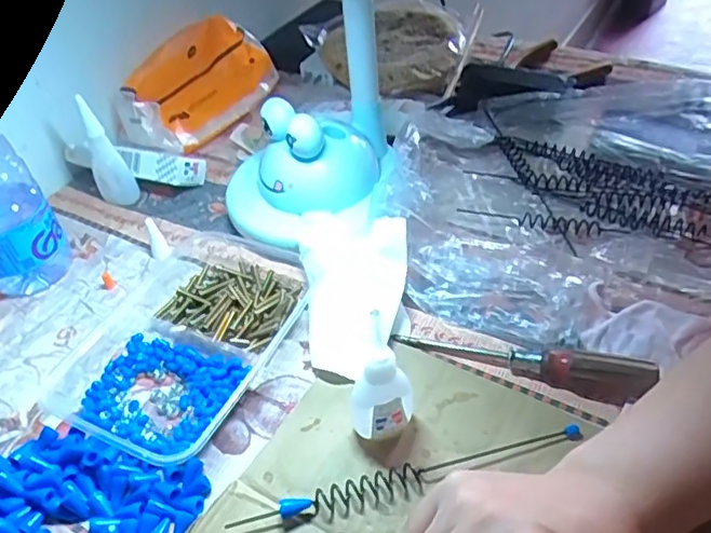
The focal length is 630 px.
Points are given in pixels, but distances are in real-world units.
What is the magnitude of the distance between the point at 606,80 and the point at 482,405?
1.531 ft

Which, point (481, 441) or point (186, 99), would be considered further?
point (186, 99)

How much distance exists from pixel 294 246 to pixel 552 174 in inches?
9.05

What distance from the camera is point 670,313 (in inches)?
15.66

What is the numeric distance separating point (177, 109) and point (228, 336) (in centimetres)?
30.9

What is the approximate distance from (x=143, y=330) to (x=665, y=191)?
406mm

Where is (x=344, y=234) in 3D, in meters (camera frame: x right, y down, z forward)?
(-0.008, -0.022, 0.425)

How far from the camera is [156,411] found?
1.250 ft

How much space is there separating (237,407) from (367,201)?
0.166m

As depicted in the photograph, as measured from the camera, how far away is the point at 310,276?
430mm

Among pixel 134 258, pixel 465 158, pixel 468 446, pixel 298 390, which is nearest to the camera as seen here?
pixel 468 446

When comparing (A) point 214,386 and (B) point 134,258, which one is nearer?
(A) point 214,386

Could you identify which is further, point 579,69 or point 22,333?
point 579,69

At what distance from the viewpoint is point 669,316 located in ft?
1.297

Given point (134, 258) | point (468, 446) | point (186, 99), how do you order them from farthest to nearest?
point (186, 99)
point (134, 258)
point (468, 446)

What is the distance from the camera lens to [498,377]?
384mm

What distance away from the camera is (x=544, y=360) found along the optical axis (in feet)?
1.225

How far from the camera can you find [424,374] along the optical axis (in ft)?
1.274

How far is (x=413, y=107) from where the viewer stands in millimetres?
569

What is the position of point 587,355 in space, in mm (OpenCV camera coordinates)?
(136, 52, 367)

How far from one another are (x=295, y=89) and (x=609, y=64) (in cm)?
33.8

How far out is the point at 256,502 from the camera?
332 millimetres

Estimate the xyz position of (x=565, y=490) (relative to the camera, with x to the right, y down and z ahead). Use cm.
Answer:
(9.0, 9.6, 26.9)
